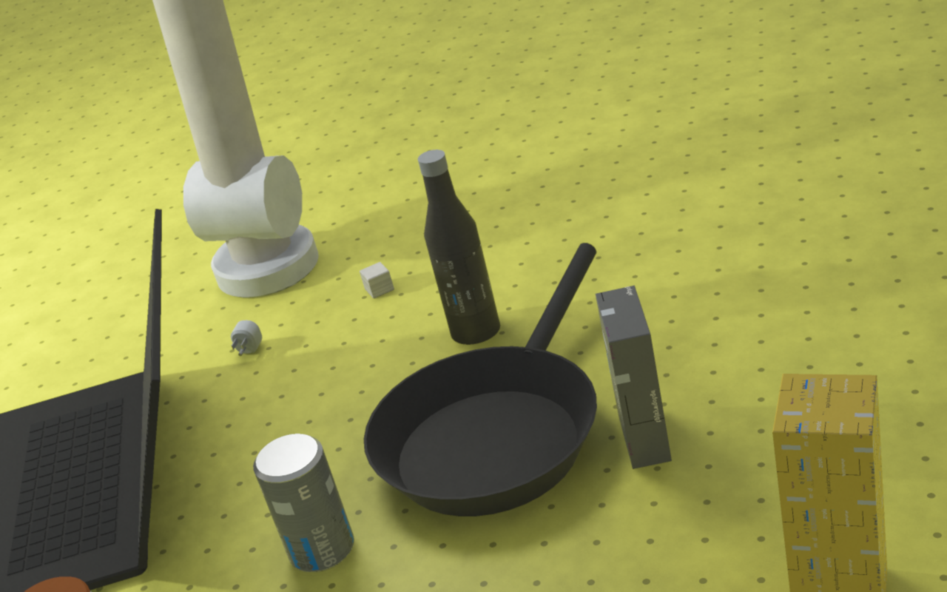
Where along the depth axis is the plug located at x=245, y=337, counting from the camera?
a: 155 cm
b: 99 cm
a
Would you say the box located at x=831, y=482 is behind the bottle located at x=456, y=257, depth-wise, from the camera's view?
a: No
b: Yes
a
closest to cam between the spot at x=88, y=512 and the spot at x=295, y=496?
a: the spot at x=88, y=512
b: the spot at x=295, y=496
b
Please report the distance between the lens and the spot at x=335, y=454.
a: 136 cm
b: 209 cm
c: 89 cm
a
